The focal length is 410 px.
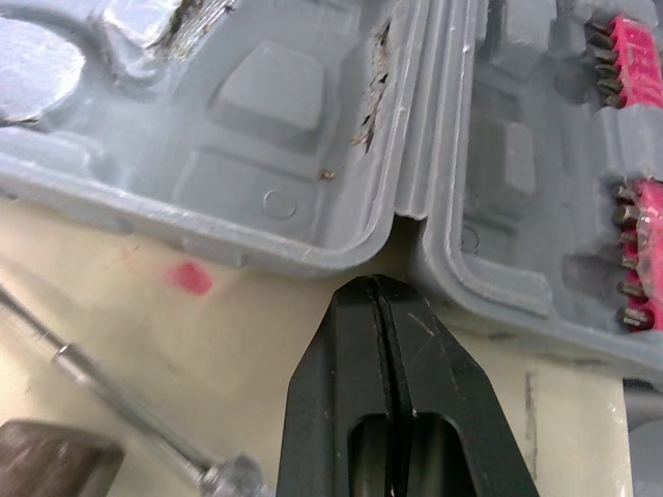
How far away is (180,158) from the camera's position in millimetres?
99

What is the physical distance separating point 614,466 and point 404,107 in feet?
0.361

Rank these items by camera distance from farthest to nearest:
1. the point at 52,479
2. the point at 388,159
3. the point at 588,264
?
the point at 588,264 > the point at 388,159 > the point at 52,479

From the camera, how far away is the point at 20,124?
89 mm

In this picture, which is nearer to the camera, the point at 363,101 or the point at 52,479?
the point at 52,479

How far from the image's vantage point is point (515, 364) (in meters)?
0.111

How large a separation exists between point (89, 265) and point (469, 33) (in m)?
0.116

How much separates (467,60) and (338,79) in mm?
36

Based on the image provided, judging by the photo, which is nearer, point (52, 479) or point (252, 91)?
point (52, 479)

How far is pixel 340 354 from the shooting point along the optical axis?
6.5cm

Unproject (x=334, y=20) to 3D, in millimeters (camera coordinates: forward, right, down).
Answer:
(127, 0, -71)

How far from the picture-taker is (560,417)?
11.0 cm

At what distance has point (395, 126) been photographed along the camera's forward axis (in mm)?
97

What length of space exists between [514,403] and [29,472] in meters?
0.107

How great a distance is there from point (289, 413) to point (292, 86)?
0.087 m

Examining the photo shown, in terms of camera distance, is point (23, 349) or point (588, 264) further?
point (588, 264)

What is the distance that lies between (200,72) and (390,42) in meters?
0.052

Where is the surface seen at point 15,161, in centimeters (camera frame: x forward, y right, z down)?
(8.1, -6.4, -1.7)

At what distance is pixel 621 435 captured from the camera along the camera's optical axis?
0.367ft

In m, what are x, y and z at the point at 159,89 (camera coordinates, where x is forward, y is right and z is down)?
(0.104, -0.045, -0.040)

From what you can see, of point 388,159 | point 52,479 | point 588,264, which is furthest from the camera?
point 588,264

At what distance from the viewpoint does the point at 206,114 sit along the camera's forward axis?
0.344 feet

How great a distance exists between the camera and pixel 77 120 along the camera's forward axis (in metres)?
0.095
